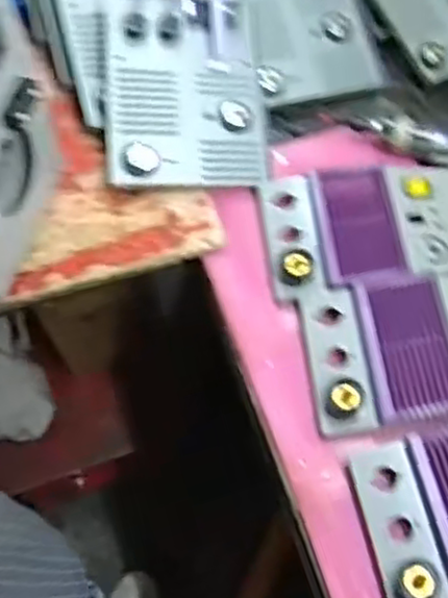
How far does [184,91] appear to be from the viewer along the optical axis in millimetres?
894

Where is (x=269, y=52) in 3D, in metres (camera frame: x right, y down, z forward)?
(0.060, -0.326, 0.962)

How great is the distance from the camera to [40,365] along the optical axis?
1285 mm

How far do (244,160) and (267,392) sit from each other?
0.930 ft

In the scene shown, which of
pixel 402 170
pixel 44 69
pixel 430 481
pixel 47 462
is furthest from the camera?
pixel 47 462

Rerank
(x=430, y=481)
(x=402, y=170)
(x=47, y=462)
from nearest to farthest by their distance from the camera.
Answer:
1. (x=430, y=481)
2. (x=402, y=170)
3. (x=47, y=462)

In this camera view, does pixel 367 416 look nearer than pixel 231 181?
Yes

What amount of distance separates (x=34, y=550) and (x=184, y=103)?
516 mm

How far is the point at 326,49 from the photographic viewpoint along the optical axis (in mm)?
963

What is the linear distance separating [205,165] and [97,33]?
207mm

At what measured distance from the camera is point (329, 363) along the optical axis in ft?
2.429

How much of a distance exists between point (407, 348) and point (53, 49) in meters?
0.566

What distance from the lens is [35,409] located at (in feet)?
4.133

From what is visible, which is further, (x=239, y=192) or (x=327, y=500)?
(x=239, y=192)

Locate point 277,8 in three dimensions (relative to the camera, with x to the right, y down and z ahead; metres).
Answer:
(0.072, -0.389, 0.971)

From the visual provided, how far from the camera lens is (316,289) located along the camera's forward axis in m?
0.777

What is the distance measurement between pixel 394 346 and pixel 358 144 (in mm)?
299

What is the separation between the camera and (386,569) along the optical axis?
0.641 metres

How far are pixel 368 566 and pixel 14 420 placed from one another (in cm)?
75.3

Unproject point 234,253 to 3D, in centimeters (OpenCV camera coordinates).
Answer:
(1.3, -5.0, 81.3)

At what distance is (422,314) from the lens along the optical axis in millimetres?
730

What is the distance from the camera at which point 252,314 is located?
0.778 meters

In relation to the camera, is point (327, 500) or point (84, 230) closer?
point (327, 500)
